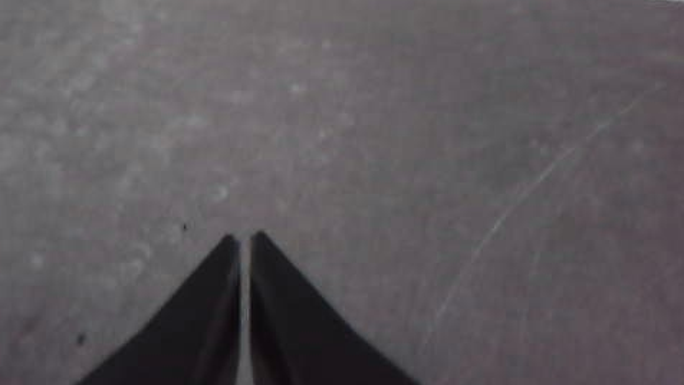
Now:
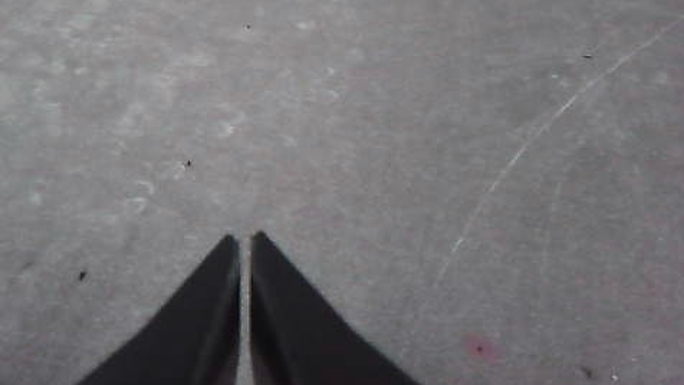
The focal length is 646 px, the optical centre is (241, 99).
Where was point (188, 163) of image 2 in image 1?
[184, 227]
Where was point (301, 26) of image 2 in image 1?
[293, 89]
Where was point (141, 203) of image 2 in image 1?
[138, 267]
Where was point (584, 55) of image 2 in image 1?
[562, 122]
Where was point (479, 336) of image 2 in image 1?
out of view
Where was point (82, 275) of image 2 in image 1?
[81, 339]
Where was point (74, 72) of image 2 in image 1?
[75, 133]
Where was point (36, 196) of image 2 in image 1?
[37, 258]
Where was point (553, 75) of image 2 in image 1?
[534, 142]
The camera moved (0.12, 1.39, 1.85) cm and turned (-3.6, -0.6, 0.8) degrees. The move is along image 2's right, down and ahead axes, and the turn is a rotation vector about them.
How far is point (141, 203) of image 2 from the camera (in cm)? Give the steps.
Same point in image 1: (138, 267)
Lens distortion: small
Corrected for the turn = (138, 267) rotated by (3.6, 0.6, -0.8) degrees = (148, 225)
Disparity in y = 225 - 203 = 22 px
Pixels from centre = 225 - 99 = 126 px
Depth = (focal length * move down - pixels from centre * move ahead) / disparity = (646 * 1.39 - 126 * 1.85) / 22 = (897.94 - 233.1) / 22 = 664.84 / 22 = 30.2 cm
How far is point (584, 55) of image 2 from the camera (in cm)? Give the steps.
Same point in image 1: (562, 122)
Lens distortion: small
Corrected for the turn = (562, 122) rotated by (3.6, 0.6, -0.8) degrees = (570, 77)
Disparity in y = 77 - 55 = 22 px
Pixels from centre = 77 - 99 = -22 px
Depth = (focal length * move down - pixels from centre * move ahead) / disparity = (646 * 1.39 - (-22) * 1.85) / 22 = (897.94 - (-40.7)) / 22 = 938.64 / 22 = 42.7 cm
